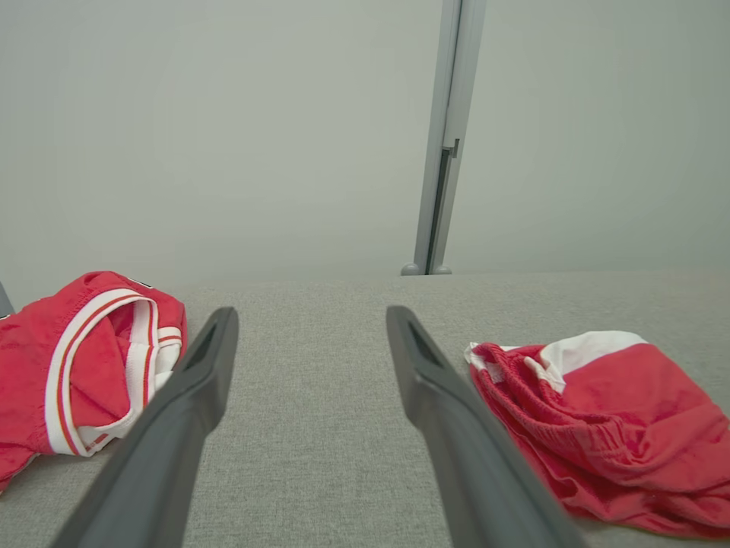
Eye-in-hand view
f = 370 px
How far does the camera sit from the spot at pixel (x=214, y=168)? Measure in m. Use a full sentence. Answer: From where the picture was taken, the spot at pixel (x=214, y=168) is about 0.71 m away.
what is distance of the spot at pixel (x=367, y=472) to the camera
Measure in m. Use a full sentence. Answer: Along the camera's viewing axis, the spot at pixel (x=367, y=472) is 0.24 m out.
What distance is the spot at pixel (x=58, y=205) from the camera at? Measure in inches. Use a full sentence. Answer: Along the camera's viewing axis, the spot at pixel (x=58, y=205) is 27 in out.
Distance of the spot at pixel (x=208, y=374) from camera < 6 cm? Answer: No.
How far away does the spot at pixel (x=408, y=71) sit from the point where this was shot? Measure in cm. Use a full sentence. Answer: From where the picture was taken, the spot at pixel (x=408, y=71) is about 68 cm away.
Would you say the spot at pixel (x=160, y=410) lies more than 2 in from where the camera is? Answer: Yes.
